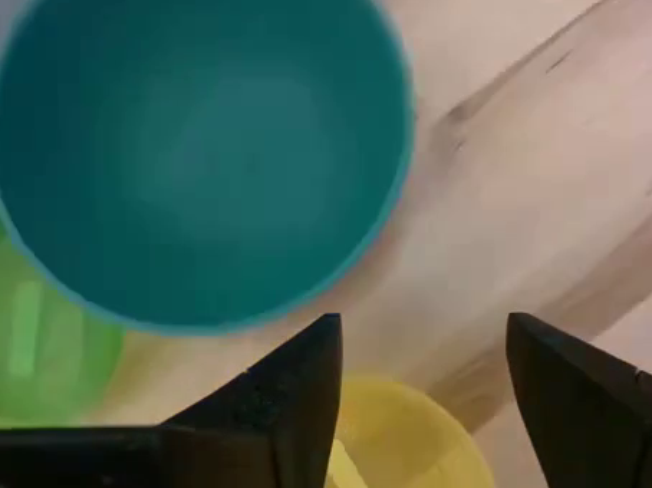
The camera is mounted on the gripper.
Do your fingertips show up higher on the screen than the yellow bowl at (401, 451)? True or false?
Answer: True
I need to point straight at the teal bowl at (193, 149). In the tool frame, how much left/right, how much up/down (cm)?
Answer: Left by 10.3 centimeters / up by 2.6 centimeters
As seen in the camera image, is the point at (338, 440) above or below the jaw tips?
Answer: Below
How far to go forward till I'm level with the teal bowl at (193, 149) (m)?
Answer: 0.130 meters
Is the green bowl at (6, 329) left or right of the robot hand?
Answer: Left
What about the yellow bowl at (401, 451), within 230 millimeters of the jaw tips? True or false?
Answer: True
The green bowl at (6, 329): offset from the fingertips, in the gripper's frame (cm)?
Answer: Left by 20.5 centimeters / down by 6.2 centimeters / forward by 11.3 centimeters
